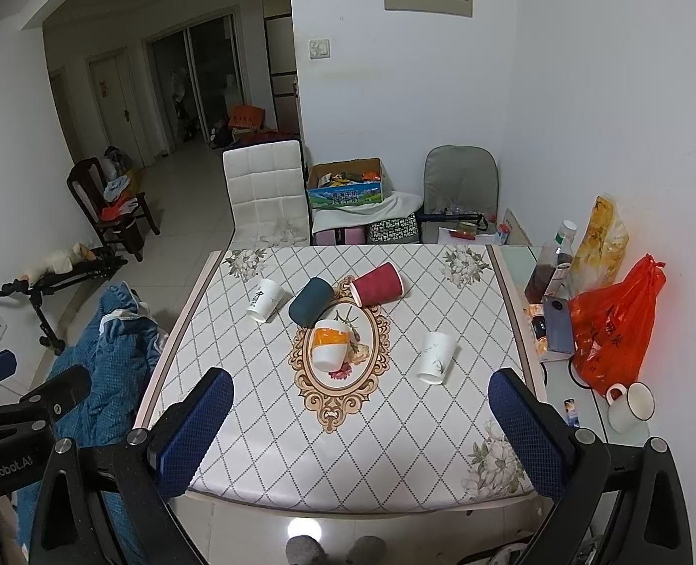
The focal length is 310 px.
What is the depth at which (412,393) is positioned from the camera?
56.6 centimetres

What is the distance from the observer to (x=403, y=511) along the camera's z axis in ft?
1.374

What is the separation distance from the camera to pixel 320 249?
0.894 metres

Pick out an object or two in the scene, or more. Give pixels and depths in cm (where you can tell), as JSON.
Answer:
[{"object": "glass side table", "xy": [587, 412]}, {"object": "orange-and-white cup", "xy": [329, 350], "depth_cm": 58.7}, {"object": "red ribbed cup", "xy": [379, 284], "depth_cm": 69.7}, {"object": "orange plastic bag", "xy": [617, 337], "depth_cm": 43.8}, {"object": "dark teal cup", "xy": [311, 309], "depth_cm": 68.5}, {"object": "white mug", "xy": [630, 407]}]

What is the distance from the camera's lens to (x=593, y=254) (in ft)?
1.925

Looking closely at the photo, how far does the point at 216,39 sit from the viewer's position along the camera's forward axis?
300.5 centimetres

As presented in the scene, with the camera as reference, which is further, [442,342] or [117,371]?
[117,371]

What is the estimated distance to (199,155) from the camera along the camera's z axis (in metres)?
3.789

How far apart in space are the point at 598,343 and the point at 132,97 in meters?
5.551

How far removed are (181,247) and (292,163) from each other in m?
1.407

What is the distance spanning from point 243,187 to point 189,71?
3.598 m

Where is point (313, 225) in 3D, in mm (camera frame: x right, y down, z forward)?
(-168, -278, 1465)

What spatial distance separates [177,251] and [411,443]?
2319 mm

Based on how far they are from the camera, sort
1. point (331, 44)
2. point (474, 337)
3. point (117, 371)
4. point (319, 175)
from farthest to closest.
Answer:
point (319, 175) > point (331, 44) > point (117, 371) > point (474, 337)

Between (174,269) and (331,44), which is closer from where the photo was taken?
(331,44)

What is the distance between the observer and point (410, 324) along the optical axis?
0.687 meters

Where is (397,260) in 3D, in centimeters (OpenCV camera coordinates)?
(13.5, -6.1, 84.1)

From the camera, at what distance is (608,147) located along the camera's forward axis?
0.528m
